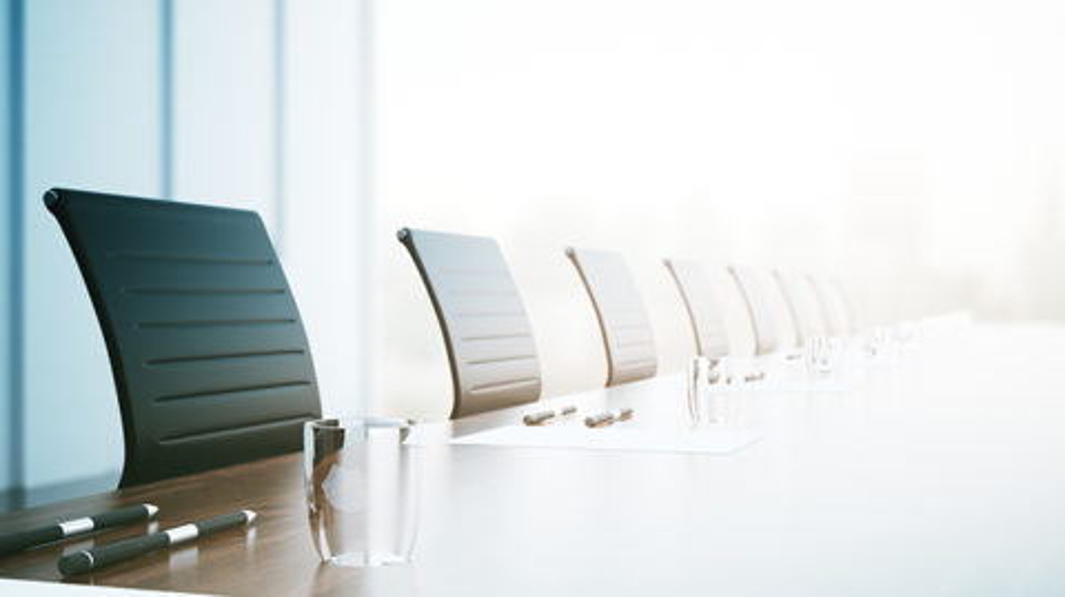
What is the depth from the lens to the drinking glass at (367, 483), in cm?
80.8
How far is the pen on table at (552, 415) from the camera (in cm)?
175.1
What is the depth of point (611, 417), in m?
1.753
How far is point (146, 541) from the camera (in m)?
0.822
